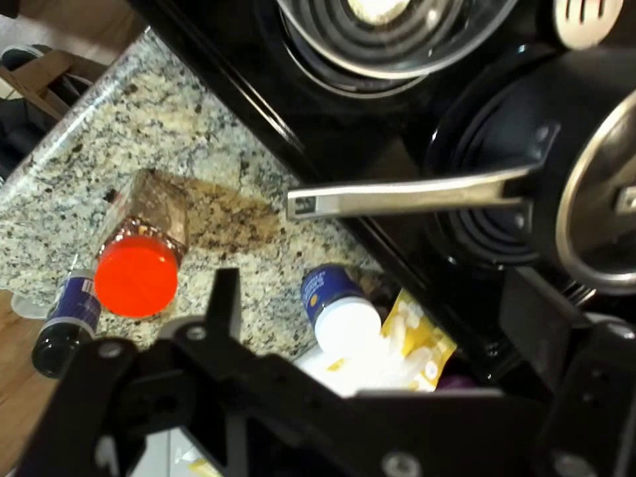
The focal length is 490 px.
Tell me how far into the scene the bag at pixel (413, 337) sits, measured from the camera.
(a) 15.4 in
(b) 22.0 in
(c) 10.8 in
(b) 22.0 in
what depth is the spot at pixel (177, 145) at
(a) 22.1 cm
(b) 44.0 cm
(b) 44.0 cm
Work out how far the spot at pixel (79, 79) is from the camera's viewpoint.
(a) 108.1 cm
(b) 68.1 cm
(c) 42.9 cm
(a) 108.1 cm
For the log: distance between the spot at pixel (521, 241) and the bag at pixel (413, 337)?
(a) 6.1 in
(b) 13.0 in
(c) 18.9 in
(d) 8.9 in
(a) 6.1 in
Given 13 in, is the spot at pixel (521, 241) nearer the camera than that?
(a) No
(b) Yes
(a) No
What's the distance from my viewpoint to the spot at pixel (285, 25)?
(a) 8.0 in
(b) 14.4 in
(b) 14.4 in
